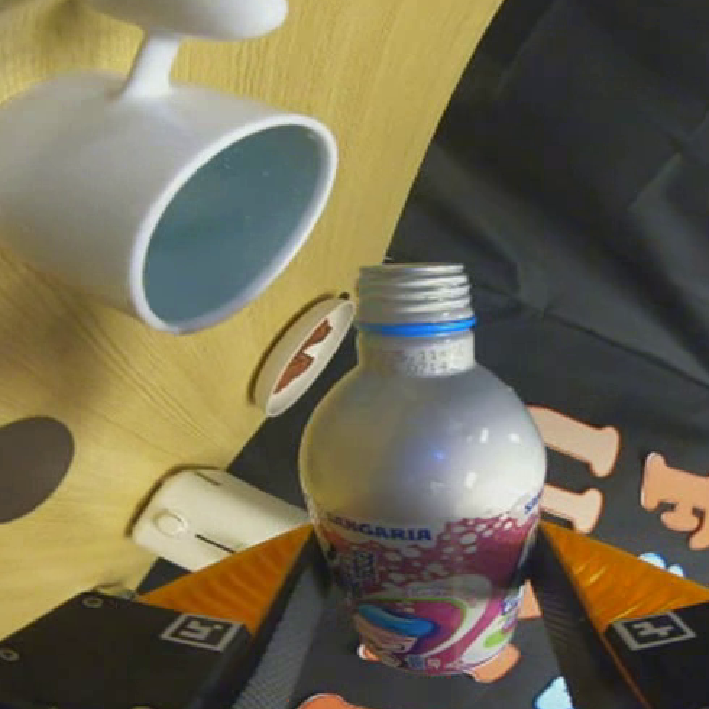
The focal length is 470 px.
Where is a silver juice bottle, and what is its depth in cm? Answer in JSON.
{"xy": [421, 439], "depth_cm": 10.2}
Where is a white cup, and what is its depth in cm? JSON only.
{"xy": [145, 181], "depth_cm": 7.5}
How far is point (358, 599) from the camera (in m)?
0.123
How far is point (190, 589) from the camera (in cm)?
9.8
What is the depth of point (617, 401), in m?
0.966
